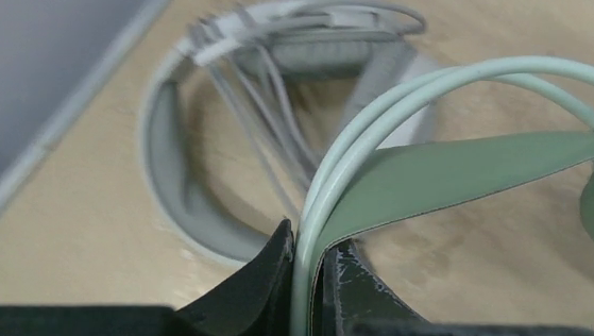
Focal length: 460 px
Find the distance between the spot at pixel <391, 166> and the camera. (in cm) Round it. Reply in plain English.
From the lens, the spot at pixel <391, 166> is about 13cm away.
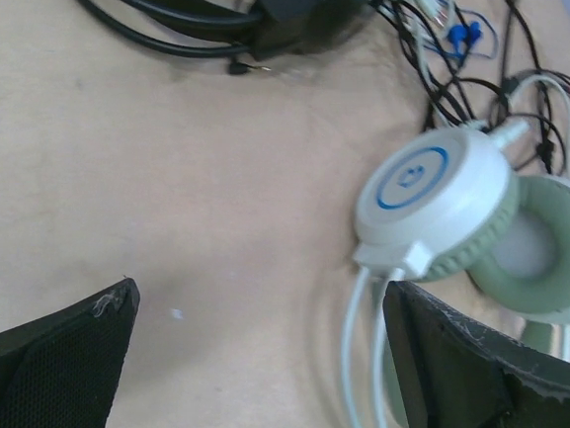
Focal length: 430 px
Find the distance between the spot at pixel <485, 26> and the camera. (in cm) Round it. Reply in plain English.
From the lens, the spot at pixel <485, 26> is about 46cm away.
